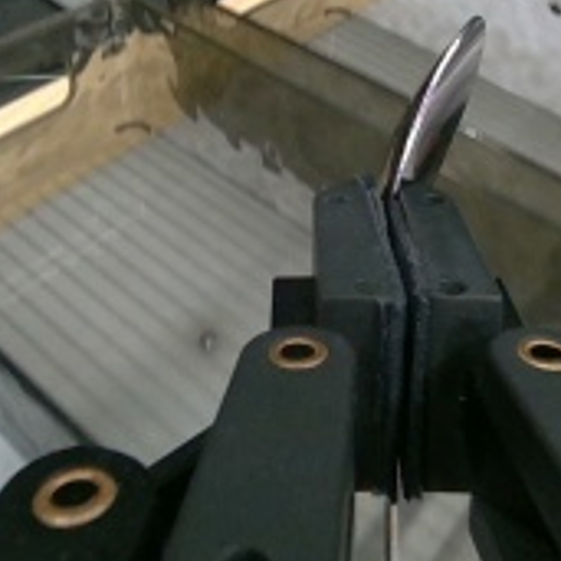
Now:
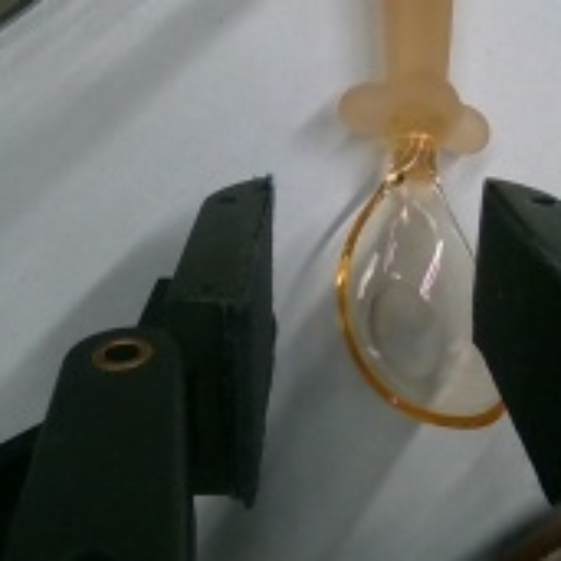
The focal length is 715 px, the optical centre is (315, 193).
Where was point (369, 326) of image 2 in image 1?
out of view
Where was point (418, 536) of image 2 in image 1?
out of view
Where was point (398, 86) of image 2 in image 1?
out of view
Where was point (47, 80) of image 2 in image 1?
out of view
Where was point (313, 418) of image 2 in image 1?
out of view
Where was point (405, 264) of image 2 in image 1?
out of view
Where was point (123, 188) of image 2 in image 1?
out of view
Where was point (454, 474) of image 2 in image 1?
out of view
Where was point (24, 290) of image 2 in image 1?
out of view
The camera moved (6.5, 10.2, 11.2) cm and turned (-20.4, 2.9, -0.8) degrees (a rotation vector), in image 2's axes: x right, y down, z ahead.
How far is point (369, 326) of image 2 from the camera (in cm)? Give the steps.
Match in image 1: out of view, so can't triangulate
Estimated depth ≈ 10.7 cm
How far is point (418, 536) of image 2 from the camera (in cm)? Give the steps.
Match in image 1: out of view, so can't triangulate
Estimated depth ≈ 10.4 cm
